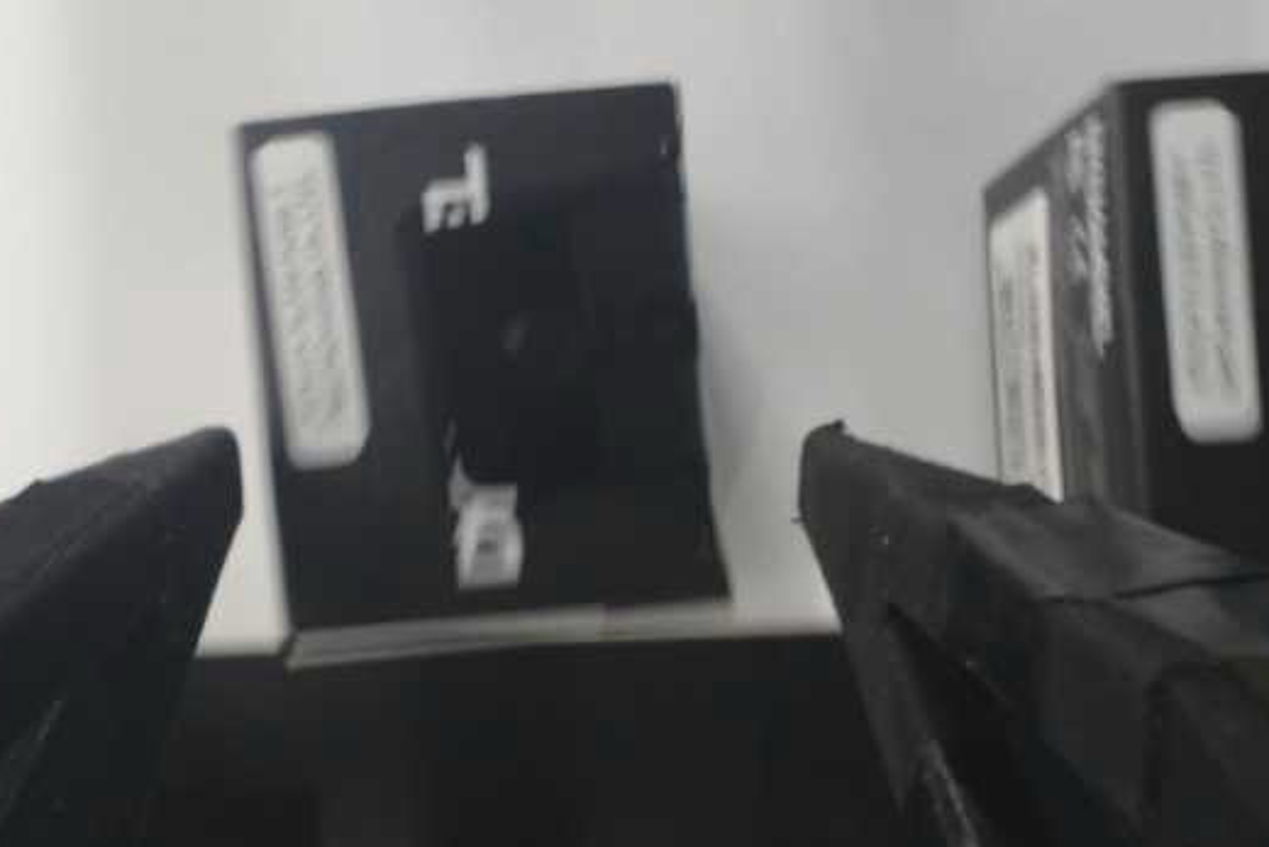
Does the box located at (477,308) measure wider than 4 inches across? no
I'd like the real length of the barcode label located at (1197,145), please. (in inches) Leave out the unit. 1.4
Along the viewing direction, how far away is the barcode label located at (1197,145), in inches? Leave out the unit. 6.6
